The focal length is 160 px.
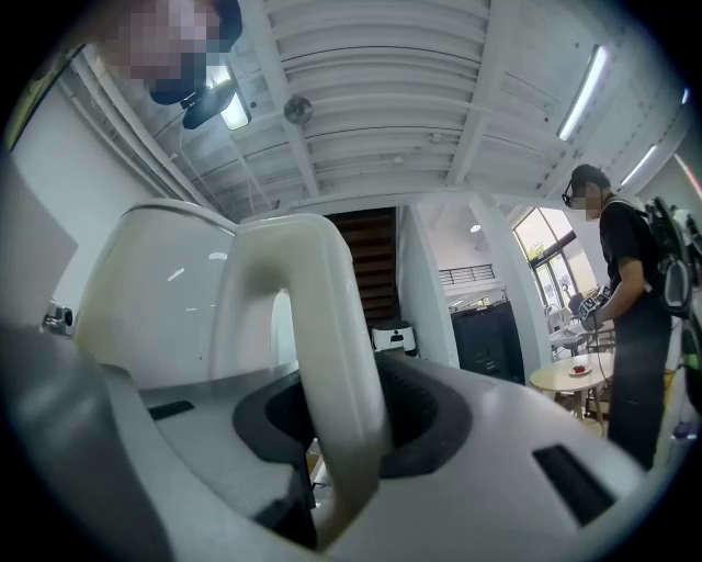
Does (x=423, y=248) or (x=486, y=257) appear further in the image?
(x=486, y=257)

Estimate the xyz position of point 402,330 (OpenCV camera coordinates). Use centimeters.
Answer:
(63.3, 71.1, 209.1)

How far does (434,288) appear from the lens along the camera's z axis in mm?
1546

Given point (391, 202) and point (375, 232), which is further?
point (375, 232)

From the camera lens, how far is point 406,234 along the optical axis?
2.25 meters

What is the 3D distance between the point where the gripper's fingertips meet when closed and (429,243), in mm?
1882

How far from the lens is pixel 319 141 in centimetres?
136.7

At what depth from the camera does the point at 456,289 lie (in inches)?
228.42

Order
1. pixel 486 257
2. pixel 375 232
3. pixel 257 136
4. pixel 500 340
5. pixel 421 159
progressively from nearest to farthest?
pixel 257 136, pixel 500 340, pixel 421 159, pixel 375 232, pixel 486 257

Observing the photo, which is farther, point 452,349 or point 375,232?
point 375,232

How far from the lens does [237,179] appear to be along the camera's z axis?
158.4 cm

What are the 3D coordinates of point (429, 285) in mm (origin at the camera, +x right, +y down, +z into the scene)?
(797, 91, 1665)

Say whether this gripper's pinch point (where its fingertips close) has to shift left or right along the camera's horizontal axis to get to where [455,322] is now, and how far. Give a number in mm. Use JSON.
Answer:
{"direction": "right", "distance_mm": 1042}

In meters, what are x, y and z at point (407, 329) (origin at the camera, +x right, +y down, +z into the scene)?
(0.713, 0.704, 2.105)

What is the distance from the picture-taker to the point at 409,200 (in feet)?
6.19

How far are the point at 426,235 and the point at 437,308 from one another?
83.1 cm

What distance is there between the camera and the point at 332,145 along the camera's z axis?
4.718ft

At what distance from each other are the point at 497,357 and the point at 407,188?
212.8 cm

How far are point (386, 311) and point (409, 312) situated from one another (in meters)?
0.80

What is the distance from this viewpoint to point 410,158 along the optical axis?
1.59 metres

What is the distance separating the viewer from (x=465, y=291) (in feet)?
18.79

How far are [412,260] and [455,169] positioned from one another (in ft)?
4.14

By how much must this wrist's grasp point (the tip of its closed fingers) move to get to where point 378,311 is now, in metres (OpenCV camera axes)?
(0.516, 0.643, 3.233)

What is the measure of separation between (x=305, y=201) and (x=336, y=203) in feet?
1.20

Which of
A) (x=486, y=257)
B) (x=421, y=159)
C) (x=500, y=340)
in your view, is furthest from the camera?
(x=486, y=257)

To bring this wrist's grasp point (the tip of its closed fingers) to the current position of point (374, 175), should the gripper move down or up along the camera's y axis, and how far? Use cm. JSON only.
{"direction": "up", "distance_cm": 128.9}

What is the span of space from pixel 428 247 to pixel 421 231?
22.6 centimetres
